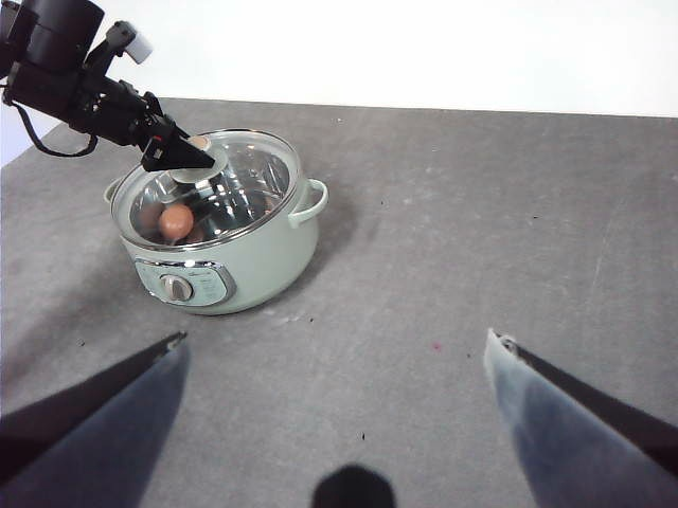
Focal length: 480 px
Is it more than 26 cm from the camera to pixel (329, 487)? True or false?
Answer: True.
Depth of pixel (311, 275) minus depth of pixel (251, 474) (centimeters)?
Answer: 17 cm.
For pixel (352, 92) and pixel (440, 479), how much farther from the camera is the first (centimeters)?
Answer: 48 cm.
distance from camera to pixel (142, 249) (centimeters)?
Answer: 54 cm.
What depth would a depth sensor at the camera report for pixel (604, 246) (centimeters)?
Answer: 61 cm.
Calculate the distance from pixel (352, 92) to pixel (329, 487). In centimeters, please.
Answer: 72 cm.
